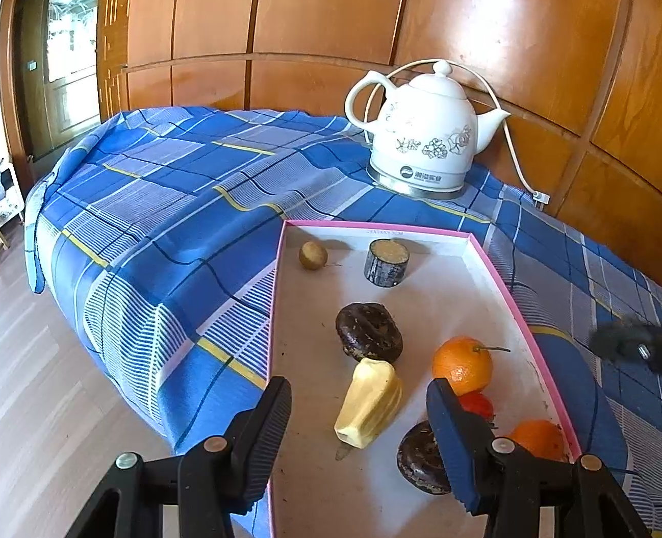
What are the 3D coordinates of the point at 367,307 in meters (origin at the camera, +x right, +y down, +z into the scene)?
(0.024, 0.026, 0.207)

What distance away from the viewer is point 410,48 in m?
0.474

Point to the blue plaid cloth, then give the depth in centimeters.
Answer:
(182, 211), 31.5 centimeters

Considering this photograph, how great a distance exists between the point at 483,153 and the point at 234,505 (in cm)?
61.8

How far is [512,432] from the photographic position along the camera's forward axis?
152 millimetres

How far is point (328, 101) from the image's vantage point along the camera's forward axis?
2.068 feet

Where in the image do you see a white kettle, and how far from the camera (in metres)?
(424,142), 0.368 metres

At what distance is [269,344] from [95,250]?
262 mm

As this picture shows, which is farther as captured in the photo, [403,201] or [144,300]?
[403,201]

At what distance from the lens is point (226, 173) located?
42.4cm

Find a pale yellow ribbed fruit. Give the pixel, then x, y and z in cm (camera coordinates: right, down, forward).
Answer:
[369,408], at (1.9, 7.0, 14.6)

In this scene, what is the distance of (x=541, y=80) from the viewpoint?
37.6cm

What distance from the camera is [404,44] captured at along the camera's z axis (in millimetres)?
475

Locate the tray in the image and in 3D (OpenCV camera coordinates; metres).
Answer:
(304, 507), at (-0.017, 0.125, 0.131)

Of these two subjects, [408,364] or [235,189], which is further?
[235,189]

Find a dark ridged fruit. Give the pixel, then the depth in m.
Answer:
(419, 458), 0.134 m

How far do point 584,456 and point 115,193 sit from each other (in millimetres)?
539

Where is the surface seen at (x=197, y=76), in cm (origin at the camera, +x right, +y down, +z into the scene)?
(-41.3, -58.9, 75.8)

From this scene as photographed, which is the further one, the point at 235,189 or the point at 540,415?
the point at 235,189

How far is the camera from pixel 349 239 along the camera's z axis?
0.955 ft

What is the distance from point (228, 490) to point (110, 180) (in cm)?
53.9

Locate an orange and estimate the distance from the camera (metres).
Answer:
(539,439), 0.132 metres

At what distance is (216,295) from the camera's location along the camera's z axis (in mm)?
238
